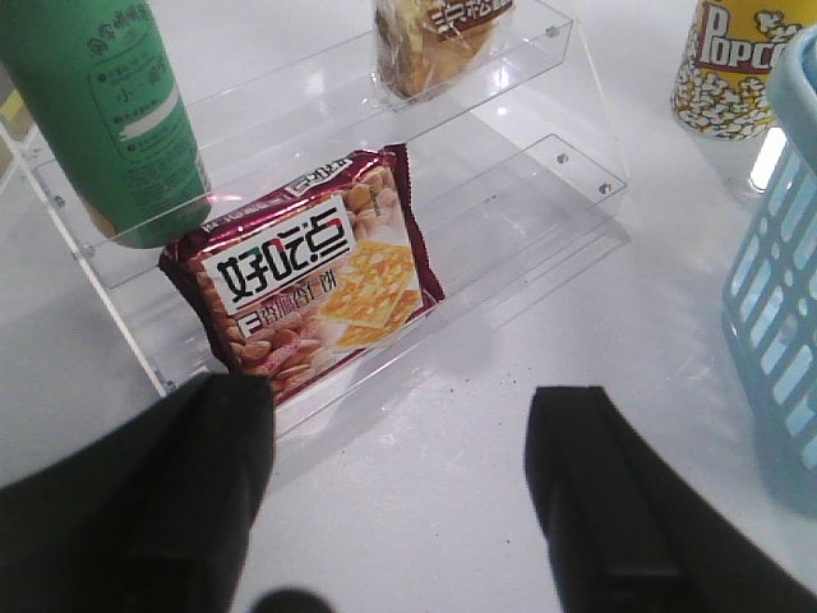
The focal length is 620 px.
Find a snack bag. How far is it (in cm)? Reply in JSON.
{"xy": [308, 277], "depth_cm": 34.2}
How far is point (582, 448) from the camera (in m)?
0.093
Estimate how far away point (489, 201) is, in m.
0.507
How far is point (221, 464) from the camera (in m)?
0.088
